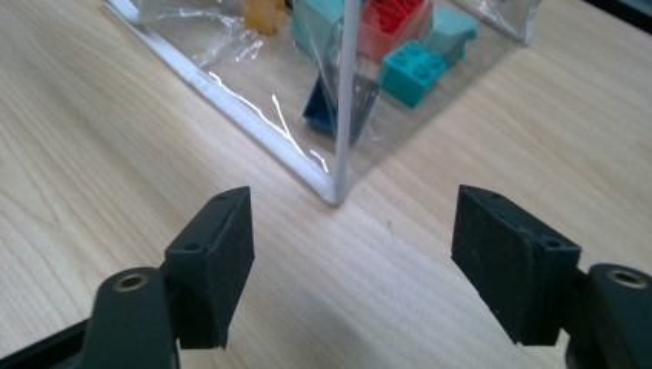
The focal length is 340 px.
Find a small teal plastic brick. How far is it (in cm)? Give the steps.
Position in the image: (412, 66)
Edge pixels: (391, 95), (425, 49)
Span in the image = sqrt((425 - 391)^2 + (95 - 49)^2) = 57 px
Physical span ≈ 3.7 cm
Distance = focal length * physical span / span in the image = 340 * 3.7 / 57 = 22.1 cm
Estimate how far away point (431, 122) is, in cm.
21.1
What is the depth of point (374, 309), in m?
0.14
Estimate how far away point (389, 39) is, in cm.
21.1
